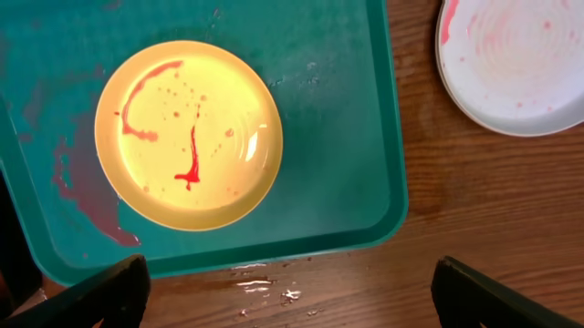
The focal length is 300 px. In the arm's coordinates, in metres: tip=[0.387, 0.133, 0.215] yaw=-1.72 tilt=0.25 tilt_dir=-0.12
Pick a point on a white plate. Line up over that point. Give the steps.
White plate: pixel (511, 63)
Spot straight below the gripper: (292, 159)
Offset right in the image: about 0.209 m
Offset up in the image: about 0.095 m
Image right, in the arm's axes = (cos(yaw), sin(yaw)) = (cos(-1.72), sin(-1.72)) = (-0.149, -0.989)
Image up, in the arm's axes = (-sin(yaw), cos(yaw)) = (0.989, -0.149)
Move = offset right * image right + offset up * image up = 0.209 * (-0.149, -0.989) + 0.095 * (0.989, -0.149) = (0.063, -0.221) m
Goal = tip + move = (0.387, 0.133) + (0.063, -0.221) = (0.450, -0.088) m
Length of the move = sqrt(0.063^2 + (-0.221)^2) = 0.230 m
Lined up before the move (within 0.02 m)? 0.230 >= 0.02, so no
